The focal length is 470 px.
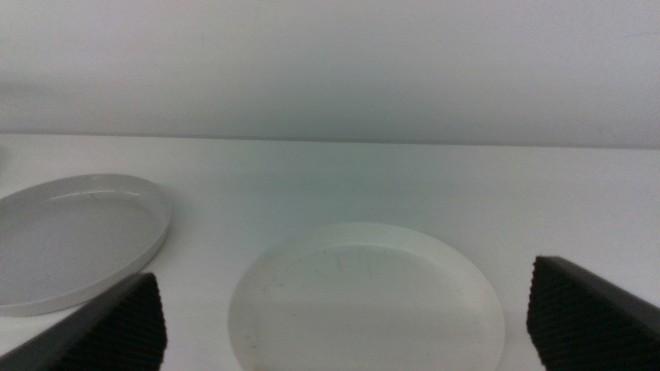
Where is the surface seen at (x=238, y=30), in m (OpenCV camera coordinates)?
(-0.115, -0.194, 0.589)

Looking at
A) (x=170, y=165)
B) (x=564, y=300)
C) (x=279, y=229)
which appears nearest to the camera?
(x=564, y=300)

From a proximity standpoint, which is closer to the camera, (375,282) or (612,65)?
(375,282)

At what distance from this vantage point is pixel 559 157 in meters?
0.559

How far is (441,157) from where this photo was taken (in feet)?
1.816

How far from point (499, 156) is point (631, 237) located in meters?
0.170

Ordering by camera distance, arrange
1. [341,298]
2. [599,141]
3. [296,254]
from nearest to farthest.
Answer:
[341,298], [296,254], [599,141]

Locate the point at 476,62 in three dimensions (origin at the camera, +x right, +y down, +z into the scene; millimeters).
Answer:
(187, -156, 596)

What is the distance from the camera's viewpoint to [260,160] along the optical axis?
538mm

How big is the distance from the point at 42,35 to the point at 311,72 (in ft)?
1.143

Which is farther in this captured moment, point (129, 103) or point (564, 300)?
point (129, 103)

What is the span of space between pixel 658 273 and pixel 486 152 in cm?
22.7

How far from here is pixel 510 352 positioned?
0.315 metres

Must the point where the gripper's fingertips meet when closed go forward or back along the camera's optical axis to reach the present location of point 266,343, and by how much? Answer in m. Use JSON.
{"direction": "forward", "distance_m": 0.192}

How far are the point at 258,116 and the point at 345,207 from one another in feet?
0.821

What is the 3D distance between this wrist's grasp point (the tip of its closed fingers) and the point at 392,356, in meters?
0.210

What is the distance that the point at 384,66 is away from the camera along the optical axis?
0.604 meters

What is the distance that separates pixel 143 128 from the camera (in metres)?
0.667

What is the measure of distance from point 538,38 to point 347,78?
241mm

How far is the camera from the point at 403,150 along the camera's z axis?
0.565m

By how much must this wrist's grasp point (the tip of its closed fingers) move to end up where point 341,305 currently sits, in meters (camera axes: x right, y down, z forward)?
(0.002, 0.057, 0.223)

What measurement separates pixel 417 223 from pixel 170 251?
0.223 m

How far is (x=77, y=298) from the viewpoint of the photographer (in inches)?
13.30

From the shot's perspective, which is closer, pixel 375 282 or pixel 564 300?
pixel 564 300

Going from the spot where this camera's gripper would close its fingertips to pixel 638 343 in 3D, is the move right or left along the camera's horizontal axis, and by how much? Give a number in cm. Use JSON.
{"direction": "right", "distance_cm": 4.9}

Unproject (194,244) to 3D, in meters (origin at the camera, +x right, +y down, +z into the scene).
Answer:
(-0.117, 0.052, 0.404)

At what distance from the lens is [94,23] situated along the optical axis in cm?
59.1
